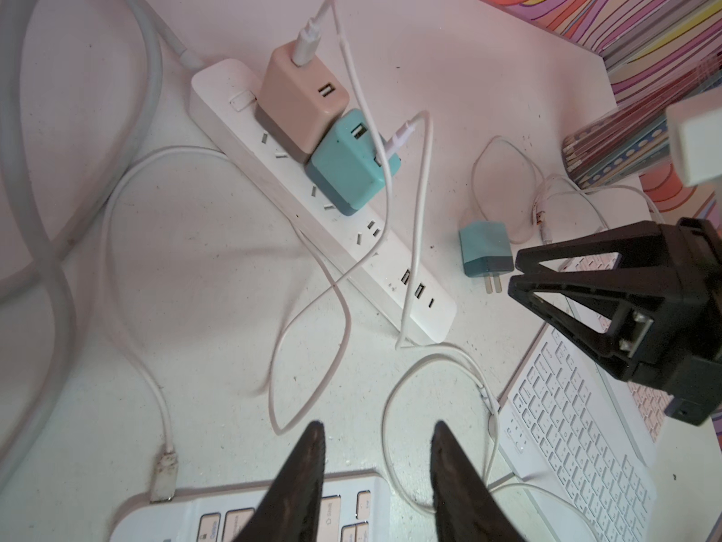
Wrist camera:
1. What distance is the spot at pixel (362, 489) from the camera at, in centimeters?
~19.9 centimeters
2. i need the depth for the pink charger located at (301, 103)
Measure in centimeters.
~16.2 centimeters
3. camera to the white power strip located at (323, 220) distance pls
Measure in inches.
~7.8 inches
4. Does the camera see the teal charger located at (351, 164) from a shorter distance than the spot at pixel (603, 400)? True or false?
true
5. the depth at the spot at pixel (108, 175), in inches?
~6.7 inches
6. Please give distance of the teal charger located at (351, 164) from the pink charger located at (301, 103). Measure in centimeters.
~4.0 centimeters
